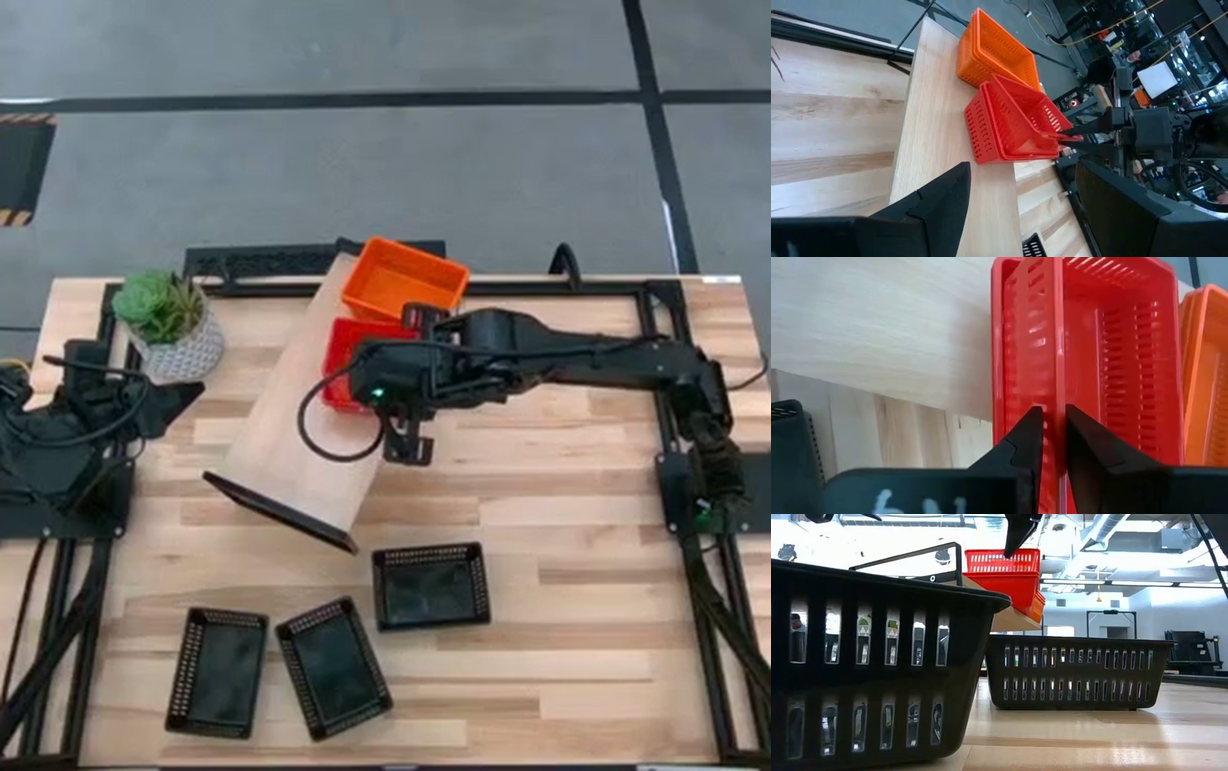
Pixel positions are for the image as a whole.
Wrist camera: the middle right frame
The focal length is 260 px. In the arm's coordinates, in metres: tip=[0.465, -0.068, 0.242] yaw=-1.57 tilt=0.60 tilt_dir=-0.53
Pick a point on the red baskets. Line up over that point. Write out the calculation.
Red baskets: pixel (1088, 348)
Going straight down, the gripper lands at: (994, 414)
Error right in the picture: about 0.066 m
Error up in the picture: about 0.051 m
Picture right, in the arm's axes = (cos(yaw), sin(yaw)) = (cos(-1.57), sin(-1.57)) = (0.001, -1.000)
Picture up, in the arm's axes = (-sin(yaw), cos(yaw)) = (1.000, 0.001)
Move = error right * picture right + error up * picture up = 0.066 * (0.001, -1.000) + 0.051 * (1.000, 0.001) = (0.051, -0.066) m
Target = tip + move = (0.465, -0.068) + (0.051, -0.066) = (0.516, -0.134) m
Distance to move = sqrt(0.051^2 + (-0.066)^2) = 0.083 m
Lined up to begin with (within 0.02 m)? 0.083 >= 0.02, so no
